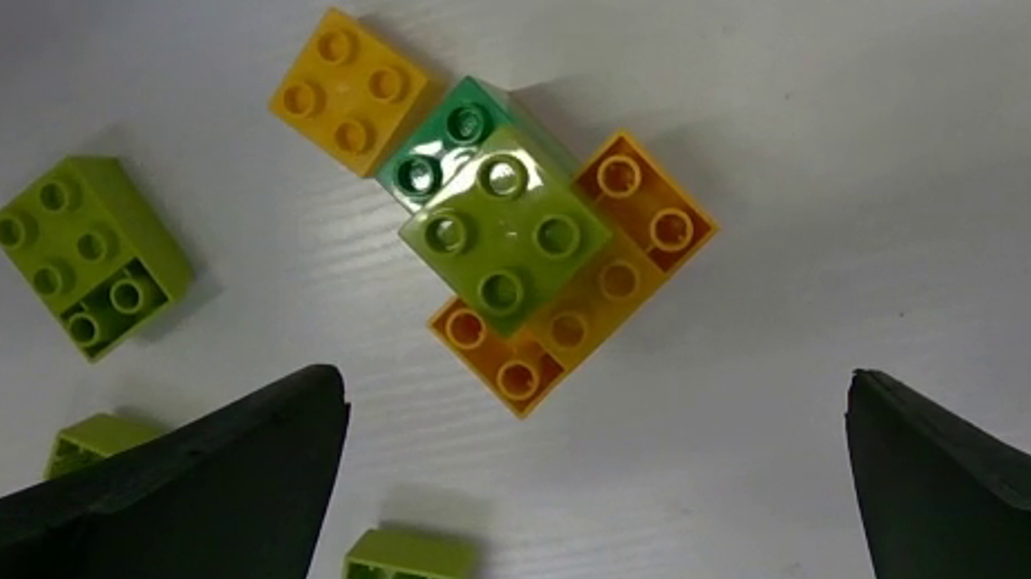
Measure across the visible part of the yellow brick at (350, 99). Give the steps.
Actual span: about 3.2 cm
Endpoints: (318, 145), (390, 45)
Span in the image = sqrt((390 - 318)^2 + (145 - 45)^2) = 123 px
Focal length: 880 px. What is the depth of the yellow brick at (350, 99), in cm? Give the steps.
Depth = focal length * actual span / span in the image = 880 * 3.2 / 123 = 22.9 cm
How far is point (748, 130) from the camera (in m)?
0.235
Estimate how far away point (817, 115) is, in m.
0.233
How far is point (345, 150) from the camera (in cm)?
22.2
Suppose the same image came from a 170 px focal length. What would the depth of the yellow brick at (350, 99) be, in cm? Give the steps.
Depth = focal length * actual span / span in the image = 170 * 3.2 / 123 = 4.4 cm
